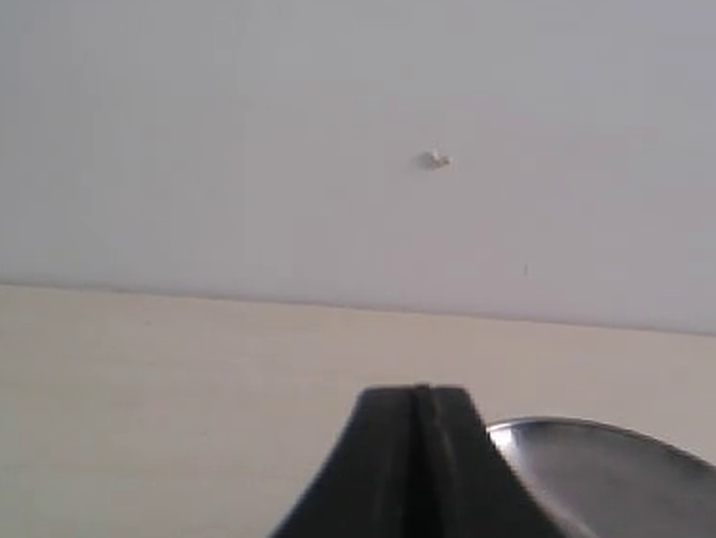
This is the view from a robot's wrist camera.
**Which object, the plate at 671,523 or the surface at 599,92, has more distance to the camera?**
surface at 599,92

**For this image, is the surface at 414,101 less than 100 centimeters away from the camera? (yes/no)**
yes

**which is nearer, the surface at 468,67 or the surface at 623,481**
surface at 623,481

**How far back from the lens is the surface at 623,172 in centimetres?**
69.6

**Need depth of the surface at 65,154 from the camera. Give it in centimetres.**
65.4

